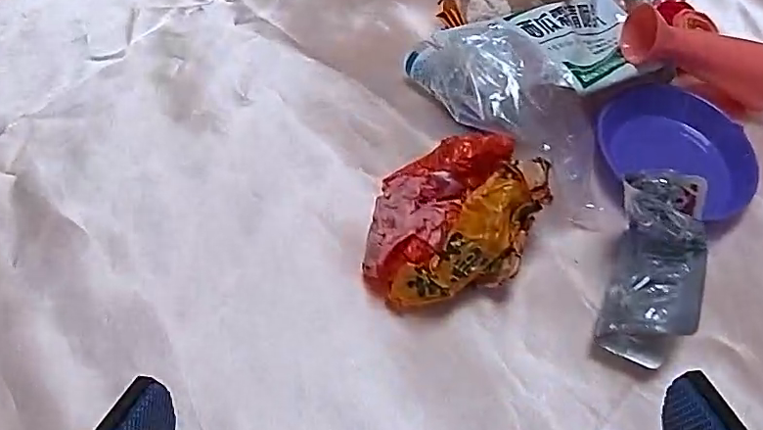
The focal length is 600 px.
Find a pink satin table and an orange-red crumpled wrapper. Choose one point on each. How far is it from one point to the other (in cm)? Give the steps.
Pink satin table: pixel (129, 188), depth ≈ 23.4 cm
Orange-red crumpled wrapper: pixel (457, 232), depth ≈ 19.1 cm
Offset in the image plane ≈ 13.6 cm
Depth offset = 23.4 - 19.1 = 4.3 cm
Total distance = sqrt(offset in the image plane^2 + depth offset^2) = sqrt(13.6^2 + 4.3^2) = 14.3 cm
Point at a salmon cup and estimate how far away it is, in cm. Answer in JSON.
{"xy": [706, 61], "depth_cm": 25.6}
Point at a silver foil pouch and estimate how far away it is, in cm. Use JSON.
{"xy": [652, 281], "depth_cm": 20.3}
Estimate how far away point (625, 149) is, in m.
0.258
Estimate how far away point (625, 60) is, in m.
0.256
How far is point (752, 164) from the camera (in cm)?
24.4
